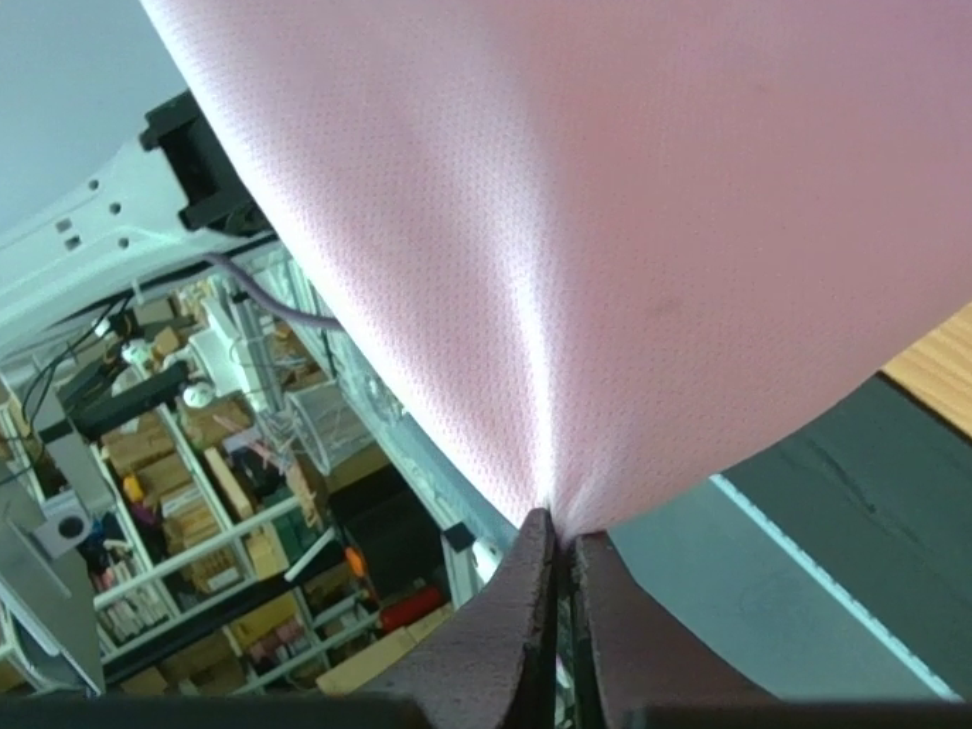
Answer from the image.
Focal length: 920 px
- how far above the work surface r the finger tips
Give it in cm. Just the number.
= 17.8
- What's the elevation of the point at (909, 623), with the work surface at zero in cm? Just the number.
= 0.0
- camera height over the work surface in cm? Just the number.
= 23.2
